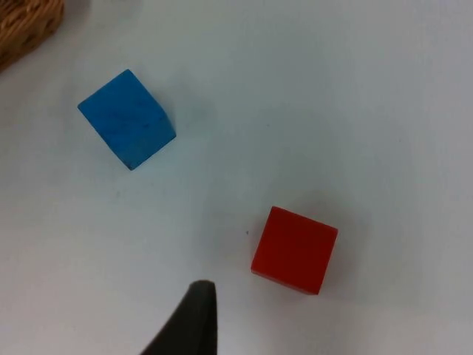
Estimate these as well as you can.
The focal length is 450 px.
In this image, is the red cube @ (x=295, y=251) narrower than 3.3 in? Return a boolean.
True
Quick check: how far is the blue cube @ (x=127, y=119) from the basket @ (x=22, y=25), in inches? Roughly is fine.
4 in
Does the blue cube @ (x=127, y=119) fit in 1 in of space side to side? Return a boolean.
False
